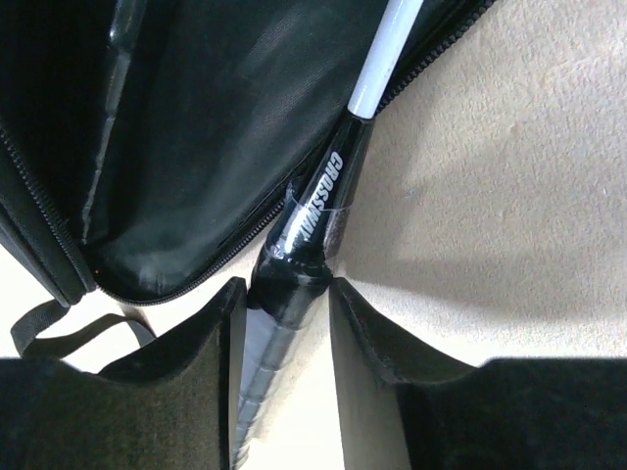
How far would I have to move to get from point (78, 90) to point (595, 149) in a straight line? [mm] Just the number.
159
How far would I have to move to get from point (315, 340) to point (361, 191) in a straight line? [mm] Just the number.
72
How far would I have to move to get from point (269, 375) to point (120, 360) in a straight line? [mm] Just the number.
95
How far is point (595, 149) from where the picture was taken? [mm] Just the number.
108
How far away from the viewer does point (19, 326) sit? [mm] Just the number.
195
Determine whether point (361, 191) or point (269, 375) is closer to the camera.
point (361, 191)
